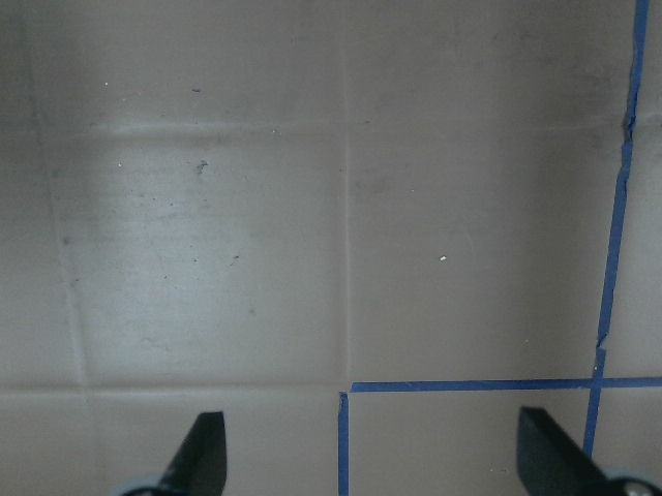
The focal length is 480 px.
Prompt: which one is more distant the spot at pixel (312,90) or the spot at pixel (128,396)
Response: spot at pixel (128,396)

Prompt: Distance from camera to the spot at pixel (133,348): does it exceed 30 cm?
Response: Yep.

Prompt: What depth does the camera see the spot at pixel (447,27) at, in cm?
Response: 37.3

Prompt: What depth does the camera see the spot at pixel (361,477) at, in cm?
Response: 46.5

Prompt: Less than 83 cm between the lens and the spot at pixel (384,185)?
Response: Yep.

